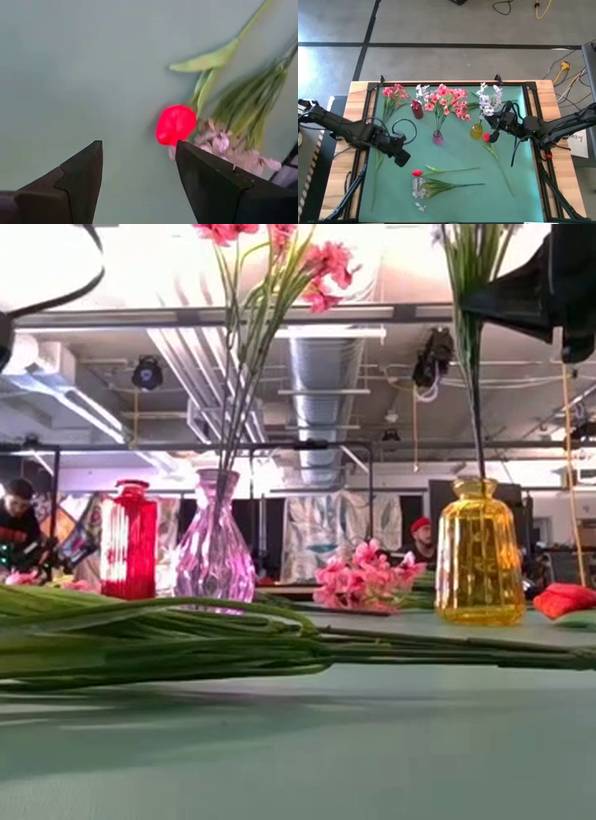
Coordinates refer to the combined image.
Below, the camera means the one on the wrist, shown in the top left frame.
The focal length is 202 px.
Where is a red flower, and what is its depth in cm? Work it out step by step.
Location: (176, 124)
Edge pixels: (166, 145), (184, 106)
Size in pixels = √((184 − 166)² + (145 − 106)²) = 43 px
True size ≈ 4.2 cm
Distance from the camera = focal length × true size ÷ size in pixels = 202 × 4.2 ÷ 43 = 19.7 cm
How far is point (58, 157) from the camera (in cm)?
17.8
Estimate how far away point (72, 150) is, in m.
0.182
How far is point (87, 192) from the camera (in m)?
0.075
